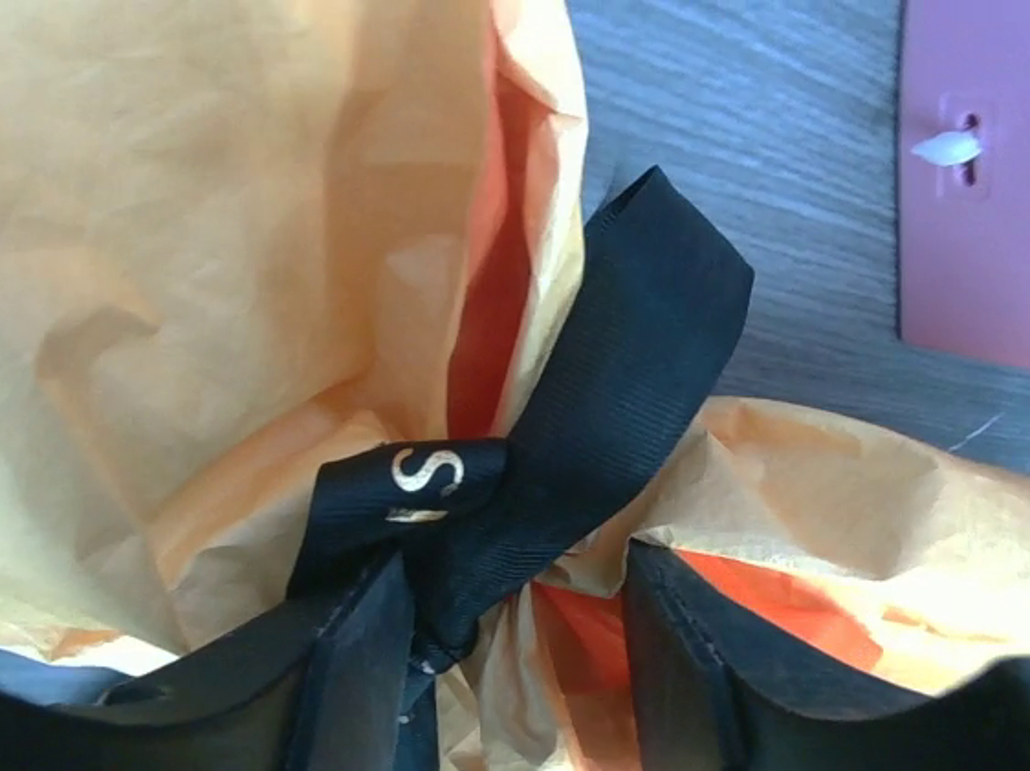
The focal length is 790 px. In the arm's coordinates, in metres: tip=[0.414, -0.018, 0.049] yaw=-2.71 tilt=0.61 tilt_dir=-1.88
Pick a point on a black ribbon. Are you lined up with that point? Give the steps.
Black ribbon: at (481, 508)
Going straight down, the gripper lands at: (510, 538)
Gap right in the image ~ -0.013 m
Gap up in the image ~ 0.018 m
Image right, in the arm's axes = (cos(yaw), sin(yaw)) = (cos(-2.71), sin(-2.71)) = (-0.908, -0.418)
Image up, in the arm's axes = (-sin(yaw), cos(yaw)) = (0.418, -0.908)
Move = gap right * image right + gap up * image up = -0.013 * (-0.908, -0.418) + 0.018 * (0.418, -0.908) = (0.019, -0.011) m
Goal = tip + move = (0.414, -0.018) + (0.019, -0.011) = (0.433, -0.029) m
Length of the move = sqrt(0.019**2 + (-0.011)**2) = 0.022 m
Lined up (within 0.02 m)? 0.022 >= 0.02, so no
